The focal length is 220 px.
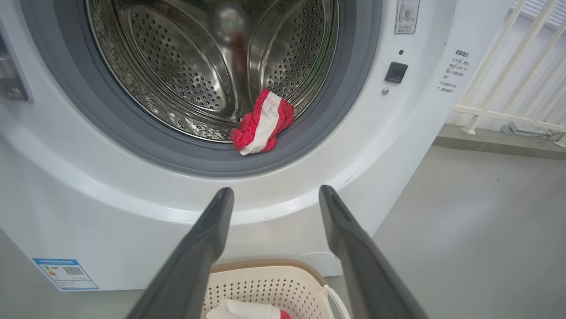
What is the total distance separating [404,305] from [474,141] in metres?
1.822

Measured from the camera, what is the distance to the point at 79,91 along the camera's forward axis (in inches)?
8.12

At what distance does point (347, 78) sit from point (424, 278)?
59.6 centimetres

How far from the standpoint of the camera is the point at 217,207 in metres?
0.089

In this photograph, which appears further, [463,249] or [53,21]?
[463,249]

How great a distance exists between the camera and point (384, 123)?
0.287 metres

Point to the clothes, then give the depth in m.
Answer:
(262,129), 0.312 m

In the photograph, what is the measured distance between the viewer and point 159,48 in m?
0.502

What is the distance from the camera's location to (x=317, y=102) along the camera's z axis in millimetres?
284

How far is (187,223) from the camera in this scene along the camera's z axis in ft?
1.034

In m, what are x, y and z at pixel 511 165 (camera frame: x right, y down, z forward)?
(1.470, -0.041, 1.326)

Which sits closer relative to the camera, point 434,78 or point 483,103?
point 434,78

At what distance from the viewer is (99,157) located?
0.252 m

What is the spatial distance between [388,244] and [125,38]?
2.864 feet

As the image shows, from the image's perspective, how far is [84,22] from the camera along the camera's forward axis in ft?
0.707

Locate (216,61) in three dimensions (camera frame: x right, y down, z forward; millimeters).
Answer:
(-165, -270, 525)

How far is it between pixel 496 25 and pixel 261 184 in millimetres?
332

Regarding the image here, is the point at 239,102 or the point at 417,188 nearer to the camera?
the point at 239,102
